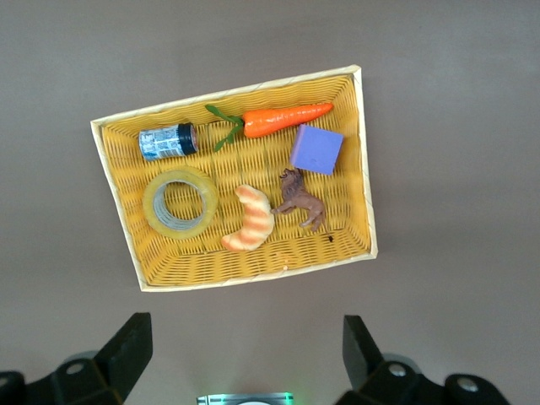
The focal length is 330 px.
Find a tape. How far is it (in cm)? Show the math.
Location: (171, 227)
Opposite edges: (144, 215), (217, 193)
Apparent span = √((217 - 144)² + (215 - 193)²) = 76 px
Physical span ≈ 11.9 cm
Depth = focal length × physical span / apparent span = 330 × 11.9 / 76 = 51.7 cm
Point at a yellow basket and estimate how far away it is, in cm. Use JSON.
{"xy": [170, 265], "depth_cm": 54.9}
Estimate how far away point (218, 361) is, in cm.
60.4
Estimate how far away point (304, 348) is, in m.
0.593
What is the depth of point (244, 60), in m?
0.497
